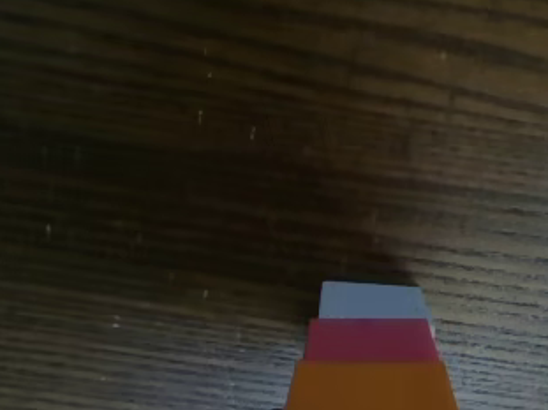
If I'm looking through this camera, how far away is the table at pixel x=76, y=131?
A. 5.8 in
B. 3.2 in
A.

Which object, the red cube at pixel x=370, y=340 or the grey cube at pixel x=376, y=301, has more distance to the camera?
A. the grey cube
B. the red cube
A.

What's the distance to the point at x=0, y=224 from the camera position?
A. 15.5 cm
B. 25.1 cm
A.

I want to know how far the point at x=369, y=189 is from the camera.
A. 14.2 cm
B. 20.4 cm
A.

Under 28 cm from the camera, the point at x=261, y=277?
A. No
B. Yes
B.

